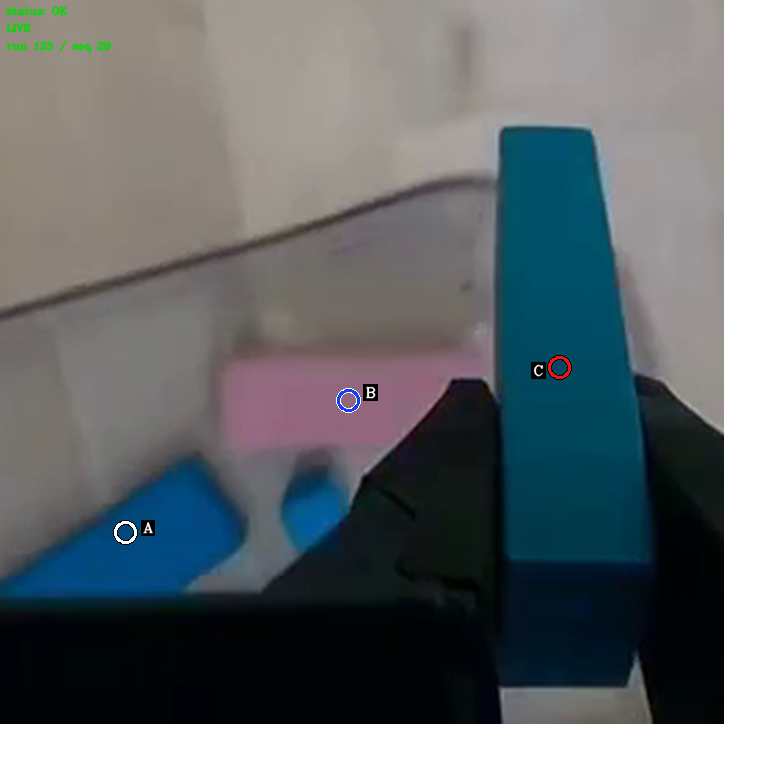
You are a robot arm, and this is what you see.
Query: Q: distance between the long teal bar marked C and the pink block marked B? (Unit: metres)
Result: Around 0.17 m, point to point.
